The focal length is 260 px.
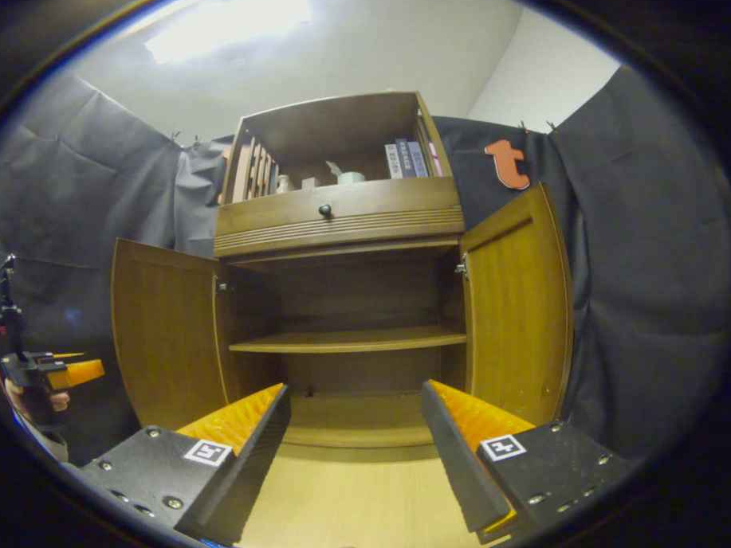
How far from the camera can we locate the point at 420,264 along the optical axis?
0.904 meters

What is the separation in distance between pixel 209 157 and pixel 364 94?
32.14 inches

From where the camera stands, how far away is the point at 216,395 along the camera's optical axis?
17.84 inches

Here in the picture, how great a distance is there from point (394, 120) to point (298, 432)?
1214 millimetres

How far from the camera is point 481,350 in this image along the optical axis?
0.451 metres

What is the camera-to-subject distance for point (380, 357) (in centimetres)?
89.6

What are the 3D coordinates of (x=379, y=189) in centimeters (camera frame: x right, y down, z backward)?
(3.3, -20.8, -52.9)

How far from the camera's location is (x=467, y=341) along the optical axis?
0.522m

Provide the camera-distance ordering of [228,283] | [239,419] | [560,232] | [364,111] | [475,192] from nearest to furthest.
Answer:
[239,419] < [560,232] < [228,283] < [364,111] < [475,192]

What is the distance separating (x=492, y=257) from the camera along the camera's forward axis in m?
0.390

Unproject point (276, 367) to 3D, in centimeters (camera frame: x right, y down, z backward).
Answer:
(-31.1, 37.3, -80.4)

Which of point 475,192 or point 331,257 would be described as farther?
point 475,192

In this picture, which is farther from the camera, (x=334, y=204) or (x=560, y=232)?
(x=334, y=204)

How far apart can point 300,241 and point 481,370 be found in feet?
1.572

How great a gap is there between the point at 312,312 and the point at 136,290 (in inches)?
24.93

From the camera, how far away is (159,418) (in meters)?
0.278

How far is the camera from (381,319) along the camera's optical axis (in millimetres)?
888

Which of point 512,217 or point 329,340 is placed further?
point 329,340

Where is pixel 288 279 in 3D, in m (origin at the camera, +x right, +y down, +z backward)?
(-0.279, 0.021, -0.903)

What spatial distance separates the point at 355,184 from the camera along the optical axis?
53.6 centimetres

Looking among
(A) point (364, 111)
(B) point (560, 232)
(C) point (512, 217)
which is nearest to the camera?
(B) point (560, 232)

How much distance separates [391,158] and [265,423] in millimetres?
876

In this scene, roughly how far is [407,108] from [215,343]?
1000mm
